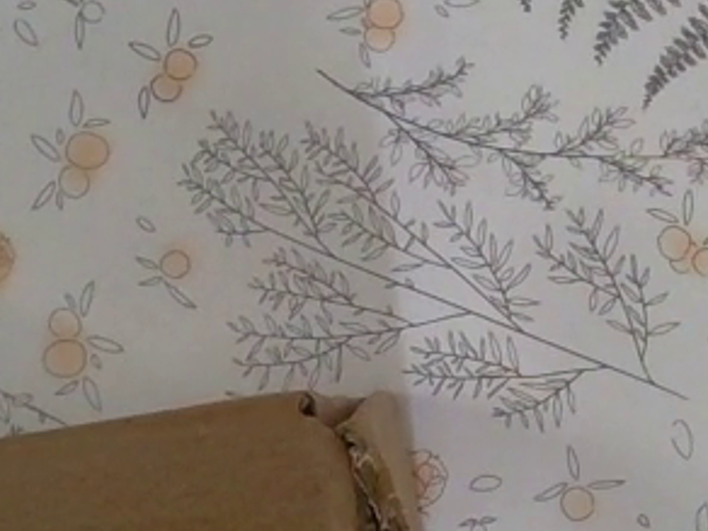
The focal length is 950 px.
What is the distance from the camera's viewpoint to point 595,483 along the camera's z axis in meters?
0.260

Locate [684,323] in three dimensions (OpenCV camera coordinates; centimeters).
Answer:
(9.2, 1.6, 26.4)

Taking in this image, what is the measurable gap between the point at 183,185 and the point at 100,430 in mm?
74

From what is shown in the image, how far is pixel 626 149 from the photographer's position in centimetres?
27.1

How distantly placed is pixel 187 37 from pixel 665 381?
169 mm

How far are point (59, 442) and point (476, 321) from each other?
12.2cm

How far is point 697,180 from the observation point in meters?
0.269

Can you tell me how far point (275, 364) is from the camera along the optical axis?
0.269m

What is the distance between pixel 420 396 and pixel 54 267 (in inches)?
4.45

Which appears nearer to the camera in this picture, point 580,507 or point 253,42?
point 580,507

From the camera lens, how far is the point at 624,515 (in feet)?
0.847

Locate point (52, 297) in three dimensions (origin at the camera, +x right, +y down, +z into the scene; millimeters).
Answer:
(-88, 9, 275)

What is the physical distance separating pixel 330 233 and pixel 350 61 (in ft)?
0.165

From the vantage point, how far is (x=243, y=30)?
0.282 meters

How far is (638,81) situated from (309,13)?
0.096 meters

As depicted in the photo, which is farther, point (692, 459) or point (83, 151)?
point (83, 151)

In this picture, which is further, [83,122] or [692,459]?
[83,122]

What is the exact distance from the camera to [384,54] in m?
0.279

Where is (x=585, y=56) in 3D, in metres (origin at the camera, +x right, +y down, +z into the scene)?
(0.066, -0.059, 0.275)

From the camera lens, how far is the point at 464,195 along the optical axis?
0.272 metres

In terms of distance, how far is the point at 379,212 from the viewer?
27.3 centimetres
